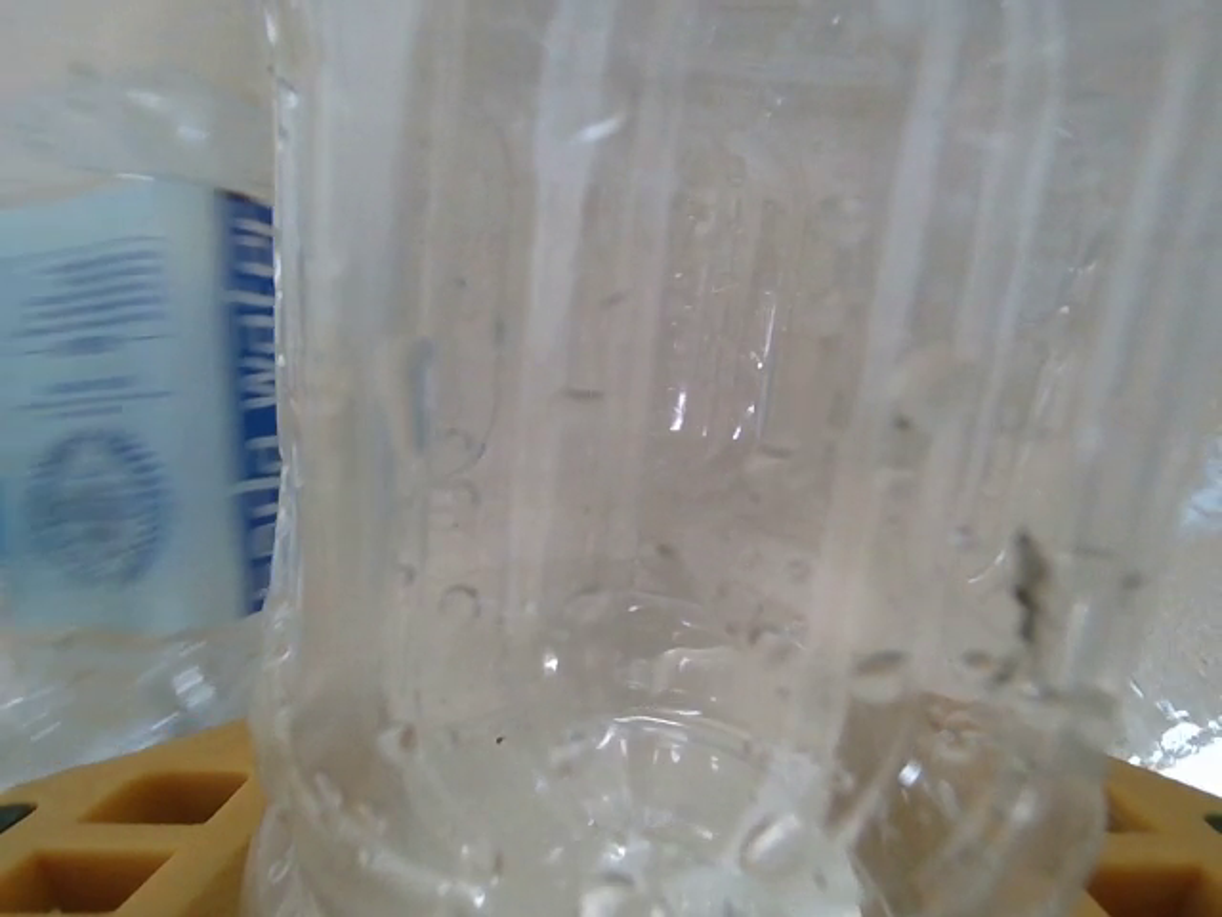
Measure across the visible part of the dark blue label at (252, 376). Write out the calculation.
Real size: about 7.5 cm
Edges: (247, 198), (259, 609)
Apparent size = sqrt((259 - 247)^2 + (609 - 198)^2) = 411 px
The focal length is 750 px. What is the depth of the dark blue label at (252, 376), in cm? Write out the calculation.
Distance from the camera = focal length * real size / apparent size = 750 * 7.5 / 411 = 13.7 cm
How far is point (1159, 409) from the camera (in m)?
0.13
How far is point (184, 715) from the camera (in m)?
0.14
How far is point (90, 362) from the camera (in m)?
0.13
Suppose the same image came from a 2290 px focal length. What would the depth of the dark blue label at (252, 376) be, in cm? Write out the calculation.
Distance from the camera = focal length * real size / apparent size = 2290 * 7.5 / 411 = 41.8 cm
